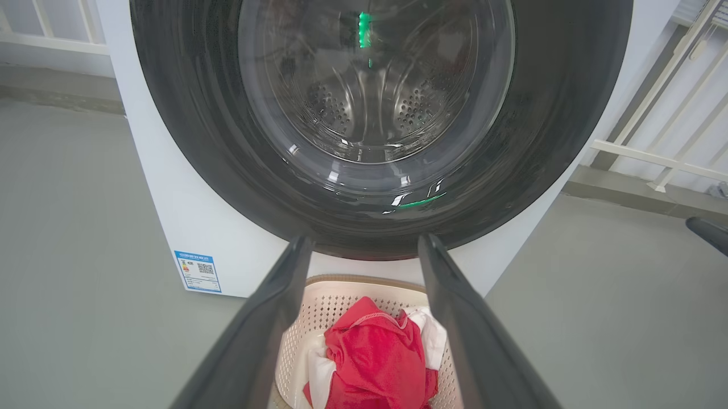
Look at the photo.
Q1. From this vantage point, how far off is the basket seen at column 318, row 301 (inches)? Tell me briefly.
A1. 20.3 in.

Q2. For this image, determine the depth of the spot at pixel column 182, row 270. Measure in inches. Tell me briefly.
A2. Maybe 20.9 in.

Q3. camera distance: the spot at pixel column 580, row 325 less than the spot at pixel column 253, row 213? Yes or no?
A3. no

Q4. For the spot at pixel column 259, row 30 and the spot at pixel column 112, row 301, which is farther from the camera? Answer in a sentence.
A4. That would be the spot at pixel column 112, row 301.

